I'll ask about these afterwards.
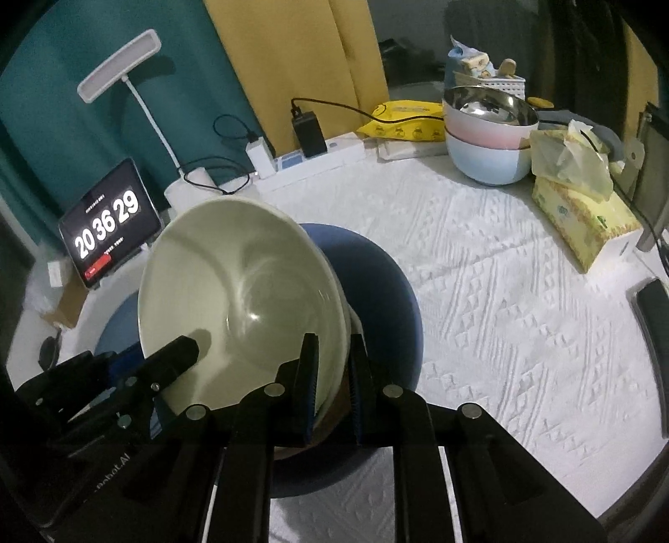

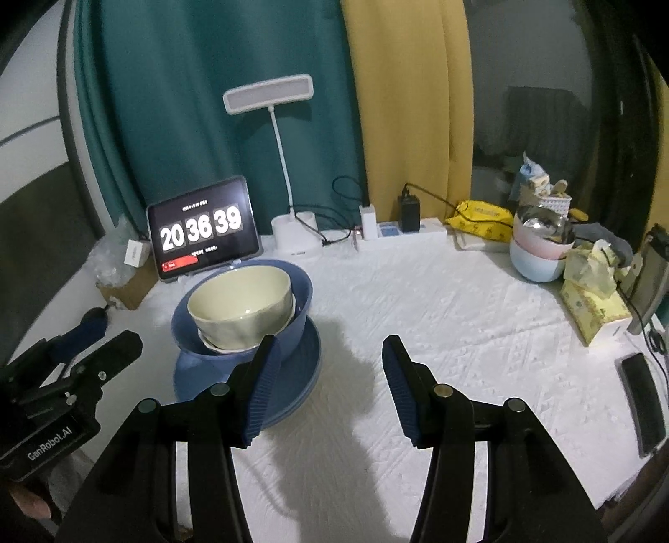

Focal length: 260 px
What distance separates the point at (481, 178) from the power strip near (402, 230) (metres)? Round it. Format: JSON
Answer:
{"answer_m": 0.41}
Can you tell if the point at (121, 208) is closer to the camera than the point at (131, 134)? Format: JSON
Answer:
{"answer": false}
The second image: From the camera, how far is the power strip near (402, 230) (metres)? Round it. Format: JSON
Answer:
{"answer_m": 0.49}
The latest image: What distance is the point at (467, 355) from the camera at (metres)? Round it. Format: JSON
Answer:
{"answer_m": 0.28}
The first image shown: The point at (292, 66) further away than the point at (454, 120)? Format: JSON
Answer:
{"answer": true}
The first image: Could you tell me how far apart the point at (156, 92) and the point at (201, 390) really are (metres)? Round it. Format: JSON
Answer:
{"answer_m": 0.46}
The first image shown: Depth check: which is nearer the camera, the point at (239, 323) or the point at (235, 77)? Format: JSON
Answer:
{"answer": "point at (239, 323)"}
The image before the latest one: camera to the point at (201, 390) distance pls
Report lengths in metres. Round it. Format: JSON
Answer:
{"answer_m": 0.14}
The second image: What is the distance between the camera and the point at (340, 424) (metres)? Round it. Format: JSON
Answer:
{"answer_m": 0.24}
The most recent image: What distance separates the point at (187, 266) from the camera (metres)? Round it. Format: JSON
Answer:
{"answer_m": 0.51}
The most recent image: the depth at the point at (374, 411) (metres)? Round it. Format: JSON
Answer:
{"answer_m": 0.25}
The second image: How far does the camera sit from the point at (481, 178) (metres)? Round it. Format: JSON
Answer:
{"answer_m": 0.66}
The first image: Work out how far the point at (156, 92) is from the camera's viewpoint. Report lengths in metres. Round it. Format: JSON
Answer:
{"answer_m": 0.28}
